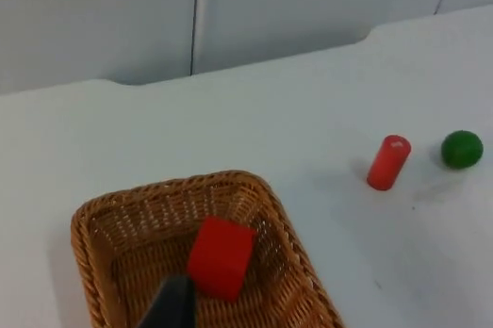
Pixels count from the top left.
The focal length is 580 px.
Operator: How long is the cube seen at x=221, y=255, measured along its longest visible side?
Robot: About 69 mm, I think.
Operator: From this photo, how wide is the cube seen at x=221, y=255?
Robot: Just about 48 mm.
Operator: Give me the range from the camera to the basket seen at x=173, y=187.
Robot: The basket seen at x=173, y=187 sits about 534 mm away.
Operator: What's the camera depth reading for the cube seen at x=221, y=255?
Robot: 482 mm from the camera.
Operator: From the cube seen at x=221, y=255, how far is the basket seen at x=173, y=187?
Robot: Roughly 86 mm in a straight line.
